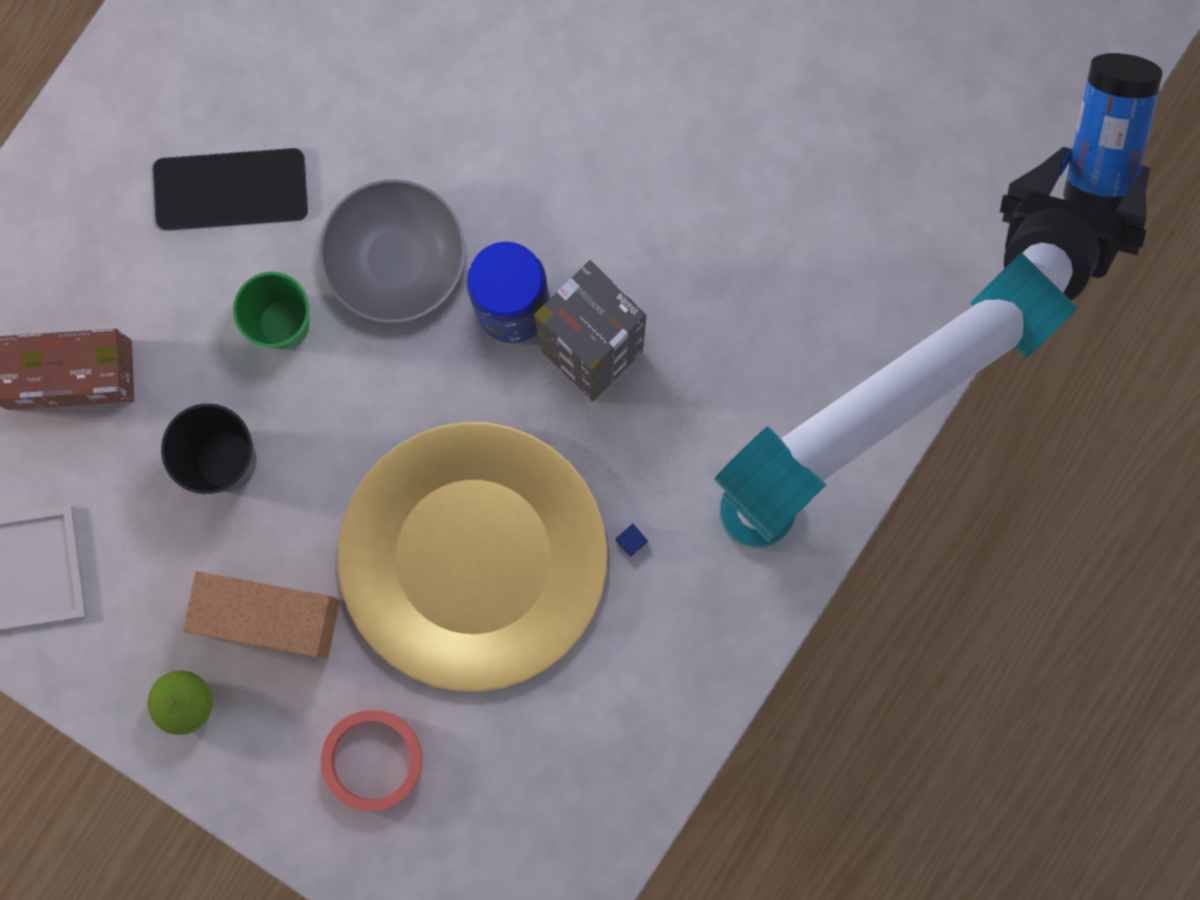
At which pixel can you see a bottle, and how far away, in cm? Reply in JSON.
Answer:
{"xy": [1112, 129], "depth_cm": 186.2}

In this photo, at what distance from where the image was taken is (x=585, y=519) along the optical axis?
7.040 ft

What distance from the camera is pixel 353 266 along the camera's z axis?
2183 mm

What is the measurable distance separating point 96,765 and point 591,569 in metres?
1.155

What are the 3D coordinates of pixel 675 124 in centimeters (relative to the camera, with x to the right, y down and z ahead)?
(7.6, -32.8, 220.5)

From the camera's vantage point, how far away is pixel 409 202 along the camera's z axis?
218.0cm

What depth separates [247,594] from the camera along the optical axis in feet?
6.795

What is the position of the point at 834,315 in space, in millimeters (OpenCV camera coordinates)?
(234, -134, 2183)

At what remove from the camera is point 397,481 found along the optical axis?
7.066 feet

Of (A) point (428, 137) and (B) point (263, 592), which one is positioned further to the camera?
(A) point (428, 137)

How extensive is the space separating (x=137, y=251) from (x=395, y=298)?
0.867 feet

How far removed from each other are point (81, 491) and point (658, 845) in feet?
2.185

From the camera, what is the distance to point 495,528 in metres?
2.156

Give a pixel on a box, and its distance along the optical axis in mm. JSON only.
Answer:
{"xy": [66, 369], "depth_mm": 2109}

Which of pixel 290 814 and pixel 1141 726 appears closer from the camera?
pixel 290 814

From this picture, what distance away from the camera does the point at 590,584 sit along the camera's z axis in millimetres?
2138

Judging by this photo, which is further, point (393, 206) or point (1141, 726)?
point (1141, 726)

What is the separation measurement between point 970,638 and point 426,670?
1.130 meters

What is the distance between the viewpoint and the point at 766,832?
3.001m
